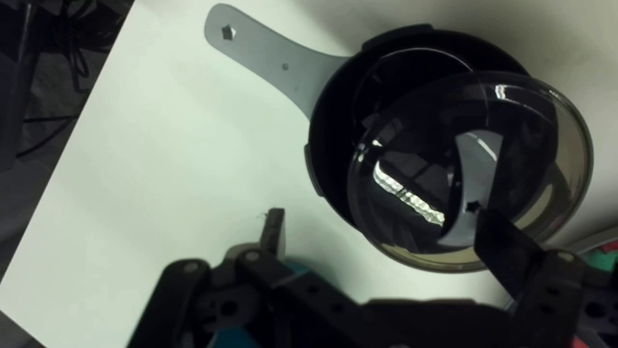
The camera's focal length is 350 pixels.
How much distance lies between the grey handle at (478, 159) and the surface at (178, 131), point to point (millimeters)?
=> 245 mm.
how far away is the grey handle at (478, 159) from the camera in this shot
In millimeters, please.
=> 156 mm.
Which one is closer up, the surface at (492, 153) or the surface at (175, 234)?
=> The surface at (492, 153).
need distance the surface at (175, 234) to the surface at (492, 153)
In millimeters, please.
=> 301 mm.
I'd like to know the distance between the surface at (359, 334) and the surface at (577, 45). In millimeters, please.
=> 237 mm.
